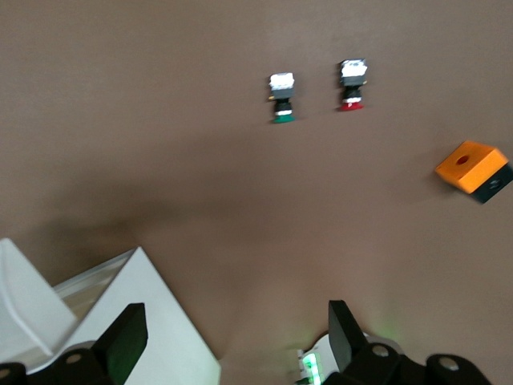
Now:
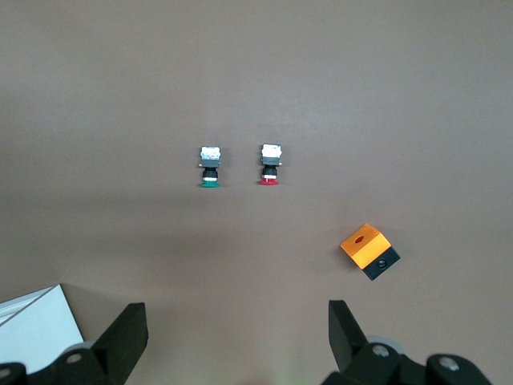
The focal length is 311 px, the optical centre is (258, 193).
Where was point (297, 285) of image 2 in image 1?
[387, 219]
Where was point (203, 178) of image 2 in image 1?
[276, 113]
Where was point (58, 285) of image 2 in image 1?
[139, 247]
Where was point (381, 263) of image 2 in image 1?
[494, 183]
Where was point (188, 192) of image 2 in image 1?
[259, 132]
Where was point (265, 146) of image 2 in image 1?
[346, 63]
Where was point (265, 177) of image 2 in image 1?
[348, 102]
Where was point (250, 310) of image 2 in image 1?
[337, 249]
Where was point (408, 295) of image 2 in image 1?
out of view
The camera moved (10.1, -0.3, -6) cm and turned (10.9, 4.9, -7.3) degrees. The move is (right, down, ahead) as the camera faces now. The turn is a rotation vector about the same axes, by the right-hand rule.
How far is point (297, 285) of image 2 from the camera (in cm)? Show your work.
In image 1: (387, 219)
Lens distortion: small
Corrected for the turn = (387, 219) rotated by (-10.9, -4.9, 7.3) degrees = (353, 293)
Disparity in x = 353 - 297 = 56 px
Pixels from centre = 353 - 258 = 95 px
Depth = (focal length * move right - pixels from centre * move ahead) / disparity = (311 * 10.1 - 95 * (-6)) / 56 = (3141.1 - (-570)) / 56 = 3711.1 / 56 = 66.3 cm
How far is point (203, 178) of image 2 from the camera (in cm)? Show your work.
In image 1: (276, 113)
Lens distortion: small
Corrected for the turn = (276, 113) rotated by (-10.9, -4.9, 7.3) degrees = (255, 175)
Disparity in x = 255 - 203 = 52 px
Pixels from centre = 255 - 258 = -3 px
Depth = (focal length * move right - pixels from centre * move ahead) / disparity = (311 * 10.1 - (-3) * (-6)) / 52 = (3141.1 - 18) / 52 = 3123.1 / 52 = 60.1 cm
